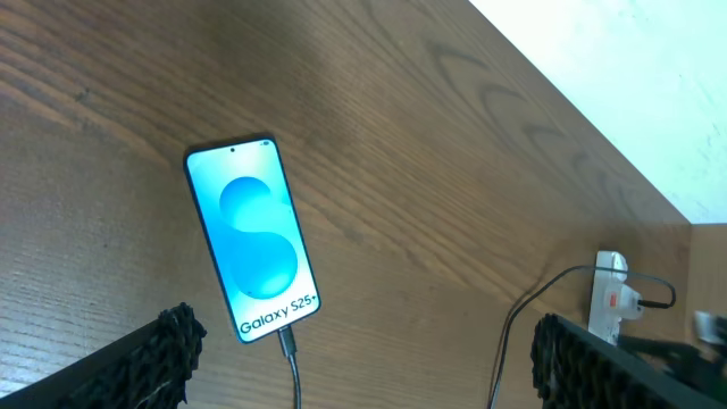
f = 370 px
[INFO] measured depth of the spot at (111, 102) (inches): 10.2
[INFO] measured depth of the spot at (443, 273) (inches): 16.9
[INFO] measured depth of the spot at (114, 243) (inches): 10.0
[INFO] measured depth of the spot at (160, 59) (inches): 10.9
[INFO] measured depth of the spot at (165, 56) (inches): 11.0
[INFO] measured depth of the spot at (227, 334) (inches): 11.5
